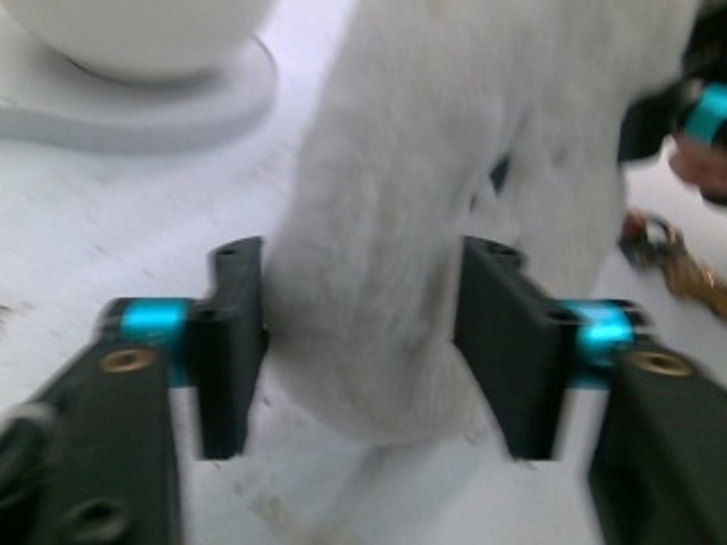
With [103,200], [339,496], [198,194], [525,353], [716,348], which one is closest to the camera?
[525,353]

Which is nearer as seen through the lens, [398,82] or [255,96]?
[398,82]

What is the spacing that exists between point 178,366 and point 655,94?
0.521ft

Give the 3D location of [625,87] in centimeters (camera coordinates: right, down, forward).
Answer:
(7.6, -5.4, 15.1)

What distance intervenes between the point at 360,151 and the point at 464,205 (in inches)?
1.17

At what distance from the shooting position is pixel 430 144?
99 mm

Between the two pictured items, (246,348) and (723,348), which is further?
(723,348)

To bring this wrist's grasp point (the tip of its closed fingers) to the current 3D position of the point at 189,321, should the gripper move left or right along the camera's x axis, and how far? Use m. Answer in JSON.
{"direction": "left", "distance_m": 0.026}

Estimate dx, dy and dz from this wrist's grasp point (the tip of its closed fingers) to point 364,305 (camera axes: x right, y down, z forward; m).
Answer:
(0.001, -0.001, -0.012)

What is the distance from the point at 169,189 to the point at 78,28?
0.07 meters

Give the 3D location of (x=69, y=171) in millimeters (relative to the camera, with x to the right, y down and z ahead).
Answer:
(-123, -42, 195)

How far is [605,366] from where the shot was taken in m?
0.08

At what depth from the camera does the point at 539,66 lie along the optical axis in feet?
0.37

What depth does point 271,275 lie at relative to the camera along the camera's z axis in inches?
3.94

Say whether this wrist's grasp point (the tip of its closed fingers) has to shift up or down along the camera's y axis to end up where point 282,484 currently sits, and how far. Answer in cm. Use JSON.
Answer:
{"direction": "down", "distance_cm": 5.3}

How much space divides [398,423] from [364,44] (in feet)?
0.29

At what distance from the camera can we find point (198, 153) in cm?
23.0

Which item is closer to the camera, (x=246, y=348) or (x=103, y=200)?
(x=246, y=348)

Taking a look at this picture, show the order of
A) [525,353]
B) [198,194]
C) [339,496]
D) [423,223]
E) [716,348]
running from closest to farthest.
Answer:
1. [525,353]
2. [423,223]
3. [339,496]
4. [198,194]
5. [716,348]

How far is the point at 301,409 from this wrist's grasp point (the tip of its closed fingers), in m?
0.06

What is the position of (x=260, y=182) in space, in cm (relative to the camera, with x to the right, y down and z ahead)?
(-4.9, -4.2, 22.9)

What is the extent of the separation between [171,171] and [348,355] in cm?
15.2

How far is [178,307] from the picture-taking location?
3.13 inches

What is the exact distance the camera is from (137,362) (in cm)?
6.6

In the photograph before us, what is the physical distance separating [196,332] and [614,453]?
2.44 inches

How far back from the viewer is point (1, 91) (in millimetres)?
195

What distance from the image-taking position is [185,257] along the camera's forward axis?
0.18m
